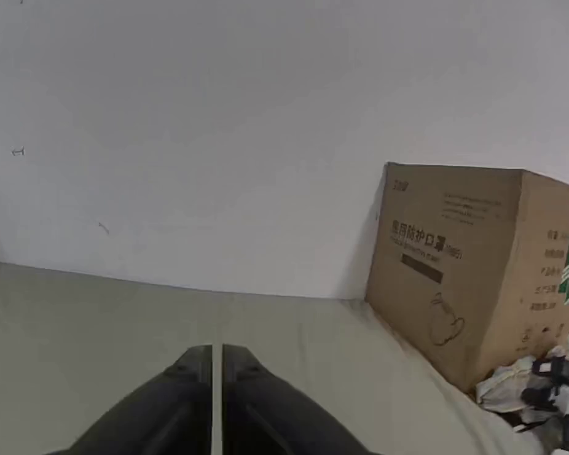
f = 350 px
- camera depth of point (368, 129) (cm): 113
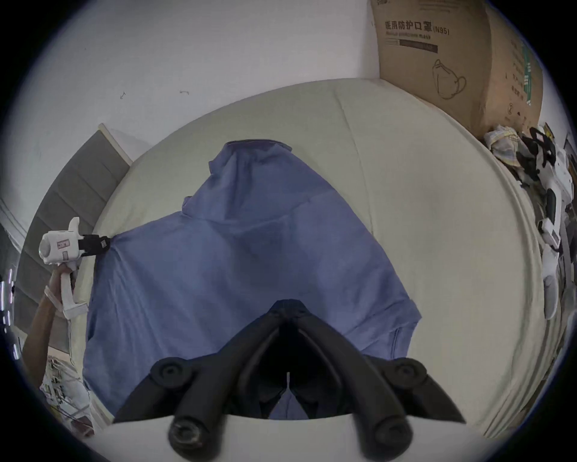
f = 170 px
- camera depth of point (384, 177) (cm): 21
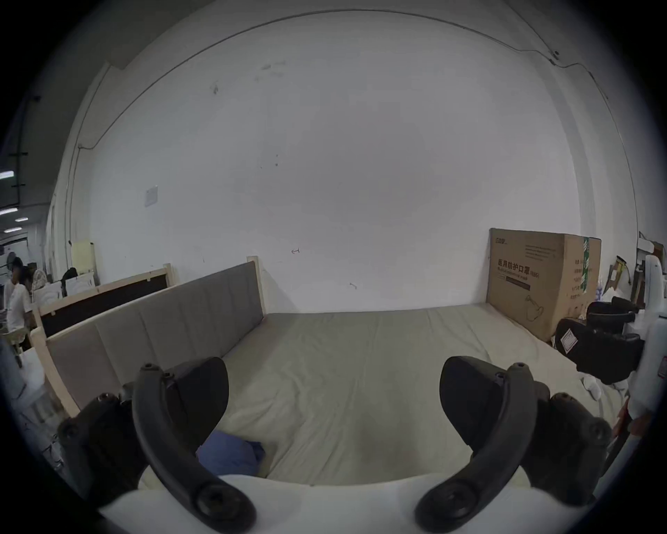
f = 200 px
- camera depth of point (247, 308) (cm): 99
